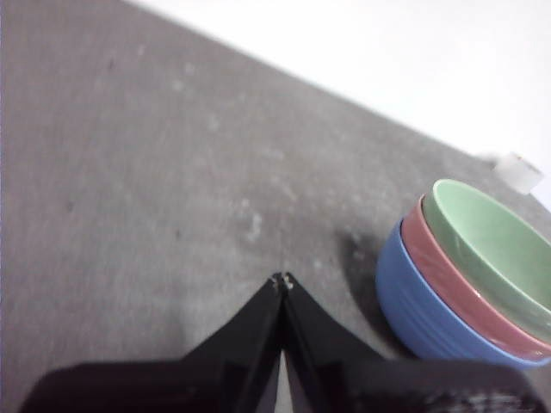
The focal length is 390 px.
### left shift needed to align gripper with the red bowl at (444, 279)?
A. Yes B. No
B

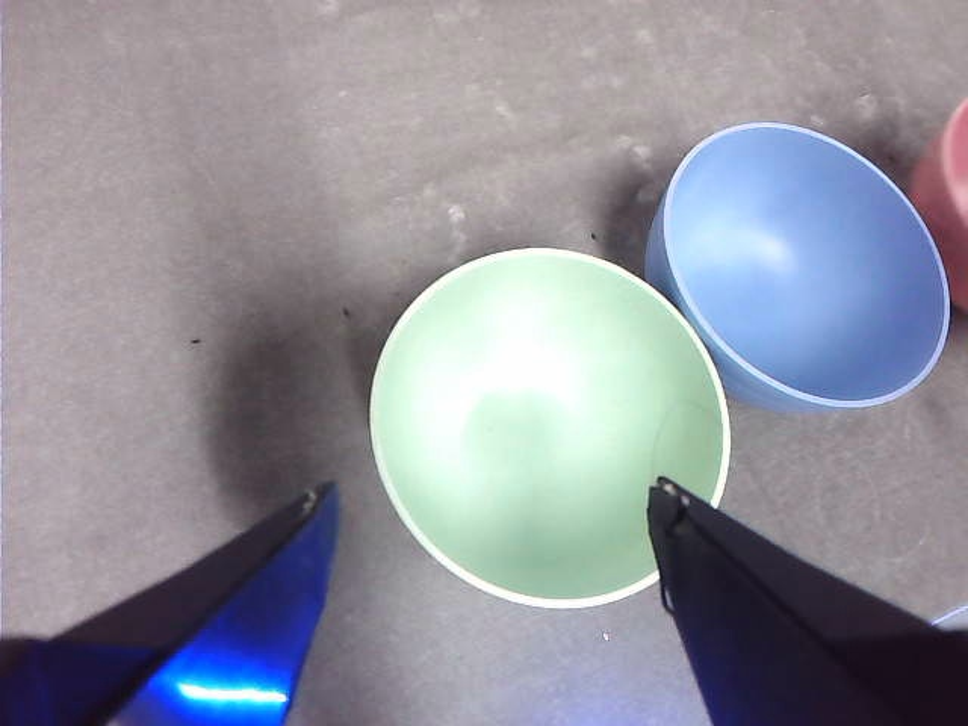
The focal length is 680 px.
### left shift needed to align gripper with the blue bowl at (797, 260)?
A. Yes B. No
B

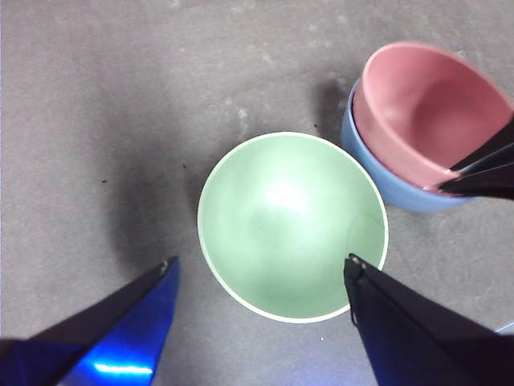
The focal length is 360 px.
### left shift needed to align gripper with the blue bowl at (398, 193)?
A. Yes B. No
B

